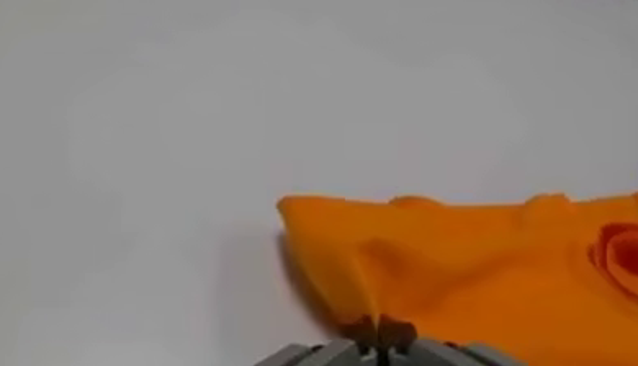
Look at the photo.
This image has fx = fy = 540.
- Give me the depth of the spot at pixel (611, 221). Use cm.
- 33 cm from the camera.
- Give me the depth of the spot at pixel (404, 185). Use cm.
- 33 cm from the camera.
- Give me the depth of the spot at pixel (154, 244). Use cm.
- 26 cm from the camera.
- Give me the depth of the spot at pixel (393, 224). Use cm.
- 27 cm from the camera.
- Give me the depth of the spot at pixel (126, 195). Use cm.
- 28 cm from the camera.
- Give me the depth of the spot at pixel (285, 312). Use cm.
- 25 cm from the camera.
